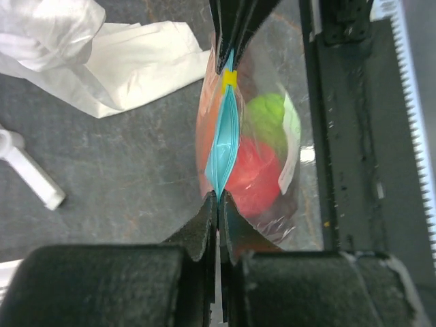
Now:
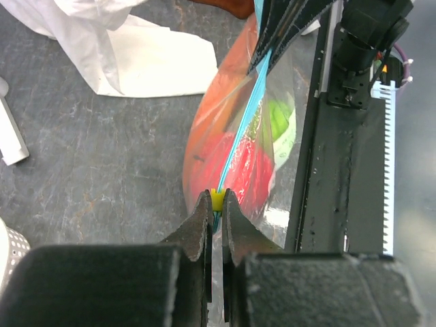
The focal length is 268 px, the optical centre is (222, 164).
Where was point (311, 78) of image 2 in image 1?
[301, 20]
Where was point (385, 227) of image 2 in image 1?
[419, 160]
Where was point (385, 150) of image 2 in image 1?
[402, 78]
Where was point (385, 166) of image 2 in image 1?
[406, 95]
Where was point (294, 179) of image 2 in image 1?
[312, 139]
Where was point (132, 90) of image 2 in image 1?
[128, 102]
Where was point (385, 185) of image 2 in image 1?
[410, 116]
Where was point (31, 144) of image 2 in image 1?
[63, 183]
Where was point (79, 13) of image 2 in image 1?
[46, 66]
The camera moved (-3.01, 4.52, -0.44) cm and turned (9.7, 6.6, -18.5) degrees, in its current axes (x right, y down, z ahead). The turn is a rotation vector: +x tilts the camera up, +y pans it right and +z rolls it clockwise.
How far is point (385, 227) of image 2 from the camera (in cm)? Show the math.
In image 1: (419, 160)
Lens distortion: small
Without the rotation = (419, 160) rotated by (-9.7, -6.6, 18.5) degrees = (365, 259)
Shift in y = 259 - 227 = 32 px
Pixels from centre = 259 - 164 = 95 px
Depth = (focal length * move down - pixels from centre * move ahead) / shift = (268 * 4.52 - 95 * (-0.44)) / 32 = (1211.36 - (-41.8)) / 32 = 1253.16 / 32 = 39.2 cm
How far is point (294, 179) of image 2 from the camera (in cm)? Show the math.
In image 1: (312, 139)
Lens distortion: small
Without the rotation = (312, 139) rotated by (-9.7, -6.6, 18.5) degrees = (276, 208)
Shift in y = 208 - 179 = 29 px
Pixels from centre = 208 - 164 = 44 px
Depth = (focal length * move down - pixels from centre * move ahead) / shift = (268 * 4.52 - 44 * (-0.44)) / 29 = (1211.36 - (-19.36)) / 29 = 1230.72 / 29 = 42.4 cm
